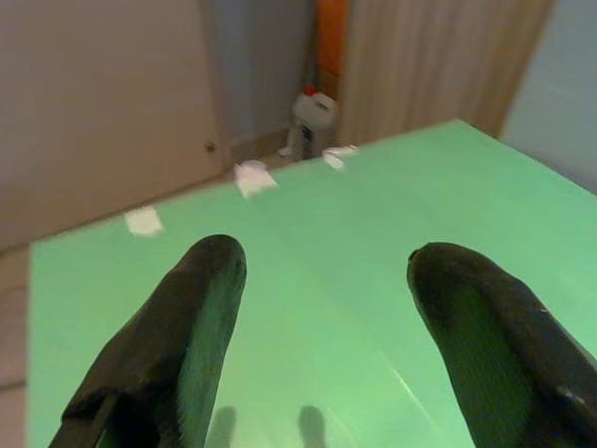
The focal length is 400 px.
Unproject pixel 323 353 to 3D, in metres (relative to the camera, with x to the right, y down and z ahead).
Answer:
(0.020, 0.105, 0.323)

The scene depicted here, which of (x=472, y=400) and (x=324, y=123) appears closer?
(x=472, y=400)

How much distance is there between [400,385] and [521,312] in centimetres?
26.2

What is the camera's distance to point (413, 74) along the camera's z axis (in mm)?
813

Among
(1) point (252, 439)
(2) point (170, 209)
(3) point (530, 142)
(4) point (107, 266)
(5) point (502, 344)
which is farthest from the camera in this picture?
(3) point (530, 142)

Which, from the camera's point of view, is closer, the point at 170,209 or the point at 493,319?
the point at 493,319

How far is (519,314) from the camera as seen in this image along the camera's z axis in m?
0.066

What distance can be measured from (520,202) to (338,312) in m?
0.276

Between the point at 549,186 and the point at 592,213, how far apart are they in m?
0.058

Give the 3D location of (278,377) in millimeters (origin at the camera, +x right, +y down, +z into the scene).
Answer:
(-15, 119, 309)

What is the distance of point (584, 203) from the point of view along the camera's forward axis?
1.552 ft

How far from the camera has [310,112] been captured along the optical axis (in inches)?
44.17

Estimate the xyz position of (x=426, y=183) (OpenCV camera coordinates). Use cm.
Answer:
(16.0, -5.1, 50.0)

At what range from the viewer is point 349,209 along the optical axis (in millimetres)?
461

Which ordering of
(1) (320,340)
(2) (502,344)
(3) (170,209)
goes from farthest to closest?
(3) (170,209) > (1) (320,340) > (2) (502,344)

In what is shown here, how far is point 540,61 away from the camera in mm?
498

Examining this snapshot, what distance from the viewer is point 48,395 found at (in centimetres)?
30.4

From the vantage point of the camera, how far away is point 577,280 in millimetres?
380

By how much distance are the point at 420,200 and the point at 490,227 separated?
81 millimetres

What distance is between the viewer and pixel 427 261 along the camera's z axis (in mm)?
94

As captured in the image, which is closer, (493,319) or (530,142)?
(493,319)

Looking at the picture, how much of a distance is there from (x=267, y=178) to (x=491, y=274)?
0.446 m

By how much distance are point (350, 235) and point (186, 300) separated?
36.7 cm
